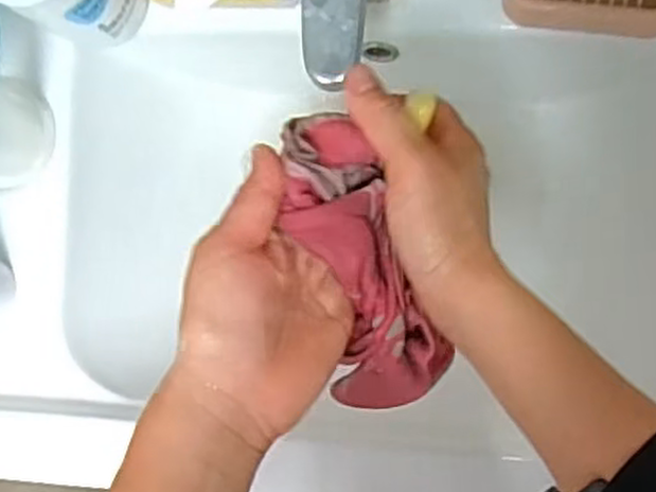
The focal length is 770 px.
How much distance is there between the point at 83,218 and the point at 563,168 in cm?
40.5

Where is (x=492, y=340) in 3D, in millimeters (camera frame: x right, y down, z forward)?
(79, 45, 354)

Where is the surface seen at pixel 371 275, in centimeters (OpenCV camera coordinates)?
(2.4, 1.6, 38.4)

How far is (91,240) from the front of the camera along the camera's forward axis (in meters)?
0.675

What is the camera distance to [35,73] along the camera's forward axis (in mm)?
675

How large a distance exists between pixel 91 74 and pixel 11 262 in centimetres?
16.5

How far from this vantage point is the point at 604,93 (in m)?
0.627

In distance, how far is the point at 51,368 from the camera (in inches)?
25.72

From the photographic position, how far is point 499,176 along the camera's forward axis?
0.714m

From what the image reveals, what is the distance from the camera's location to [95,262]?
67.5cm

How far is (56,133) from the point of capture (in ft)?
2.190

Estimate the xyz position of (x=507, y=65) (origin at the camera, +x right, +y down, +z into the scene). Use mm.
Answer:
(167, -160, 708)

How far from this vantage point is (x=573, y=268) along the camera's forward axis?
0.640 meters

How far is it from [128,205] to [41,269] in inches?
3.51

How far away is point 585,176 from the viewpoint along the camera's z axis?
642 millimetres
